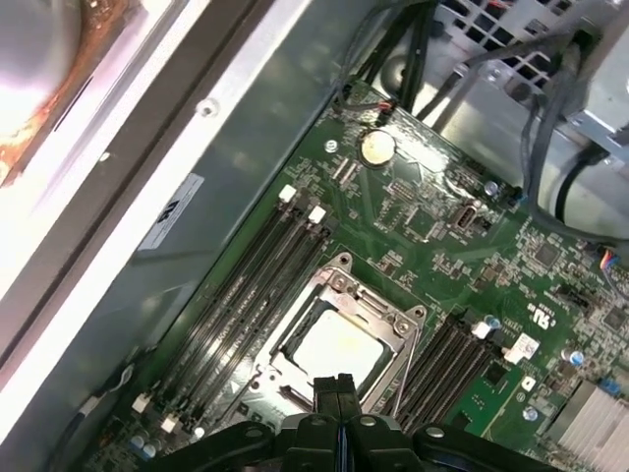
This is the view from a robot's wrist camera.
* **depth order the spot at pixel 92,366 vs the spot at pixel 291,224 - farther:** The spot at pixel 291,224.
* **measured depth of the spot at pixel 114,381:** 21.1 cm.
* **the spot at pixel 346,204 z distance from camera:** 23.7 cm.
* **the spot at pixel 572,412 depth from viewpoint:** 23.0 cm.
* **the spot at pixel 361,269 depth estimate:** 23.7 cm.
* **the spot at pixel 428,383 distance from lens:** 23.4 cm.
* **3D dist the spot at pixel 114,381 to the spot at pixel 346,204:** 16.4 cm.
